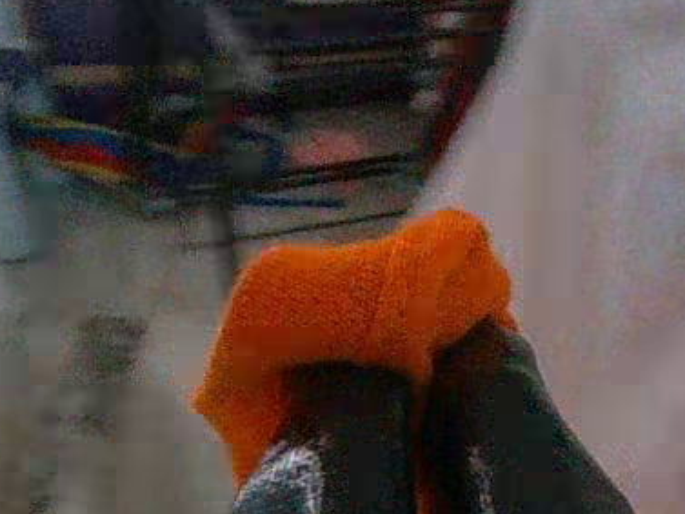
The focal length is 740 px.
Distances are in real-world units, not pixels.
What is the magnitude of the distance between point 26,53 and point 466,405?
1.228 meters

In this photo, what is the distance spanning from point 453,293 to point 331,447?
2.3cm

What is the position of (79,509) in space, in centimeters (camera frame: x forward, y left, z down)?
(83.5, 30.5, 29.2)

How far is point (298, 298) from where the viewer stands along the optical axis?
73 millimetres

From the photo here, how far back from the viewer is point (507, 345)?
0.250 ft

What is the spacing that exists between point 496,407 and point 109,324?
1045 mm

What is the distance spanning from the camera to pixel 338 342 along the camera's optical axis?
0.072 metres

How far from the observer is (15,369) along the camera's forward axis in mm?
971

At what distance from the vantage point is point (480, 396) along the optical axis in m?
0.068

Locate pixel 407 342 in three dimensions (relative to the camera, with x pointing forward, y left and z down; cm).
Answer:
(7.1, -0.6, 0.8)

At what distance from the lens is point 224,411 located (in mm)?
80

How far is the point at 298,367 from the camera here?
0.243 feet

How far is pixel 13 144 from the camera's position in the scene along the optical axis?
3.795ft

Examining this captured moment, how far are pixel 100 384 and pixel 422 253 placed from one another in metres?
0.961

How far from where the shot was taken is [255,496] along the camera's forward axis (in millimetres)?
63

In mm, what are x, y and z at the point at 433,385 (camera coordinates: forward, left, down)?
(73, -9, 13)

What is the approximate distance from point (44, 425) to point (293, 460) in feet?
3.095
